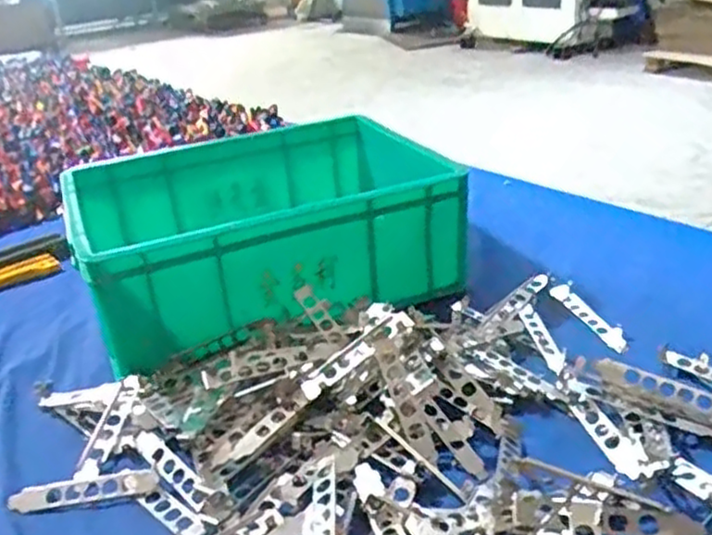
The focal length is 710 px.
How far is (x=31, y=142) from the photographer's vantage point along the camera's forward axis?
5.149 ft

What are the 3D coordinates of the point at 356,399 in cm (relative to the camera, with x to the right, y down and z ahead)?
(0.1, 11.6, 62.1)

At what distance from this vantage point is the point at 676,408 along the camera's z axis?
1.911ft

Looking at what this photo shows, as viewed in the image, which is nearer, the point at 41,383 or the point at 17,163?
the point at 41,383

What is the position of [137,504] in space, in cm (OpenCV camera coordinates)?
(-17.1, 18.5, 55.0)

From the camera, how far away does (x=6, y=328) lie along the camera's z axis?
84.5 cm

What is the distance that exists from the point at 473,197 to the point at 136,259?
534 mm

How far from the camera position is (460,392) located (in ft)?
2.06

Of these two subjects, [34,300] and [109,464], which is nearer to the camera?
[109,464]

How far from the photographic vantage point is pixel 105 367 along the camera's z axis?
756 millimetres

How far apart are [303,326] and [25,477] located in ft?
0.92

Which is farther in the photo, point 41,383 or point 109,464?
point 41,383

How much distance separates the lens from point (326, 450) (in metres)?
0.57

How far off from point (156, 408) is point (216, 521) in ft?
0.49

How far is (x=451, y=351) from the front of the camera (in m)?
0.66

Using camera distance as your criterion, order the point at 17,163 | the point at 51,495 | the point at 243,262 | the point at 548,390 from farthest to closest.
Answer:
the point at 17,163 → the point at 243,262 → the point at 548,390 → the point at 51,495

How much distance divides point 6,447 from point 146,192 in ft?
1.30

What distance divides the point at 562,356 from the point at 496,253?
9.59 inches

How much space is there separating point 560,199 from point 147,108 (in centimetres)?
104.7

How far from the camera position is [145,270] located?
66.7 centimetres

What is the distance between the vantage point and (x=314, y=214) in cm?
71.3

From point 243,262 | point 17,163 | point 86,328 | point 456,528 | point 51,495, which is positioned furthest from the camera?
point 17,163

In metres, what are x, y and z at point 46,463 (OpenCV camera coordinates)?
(-0.268, 0.169, 0.611)
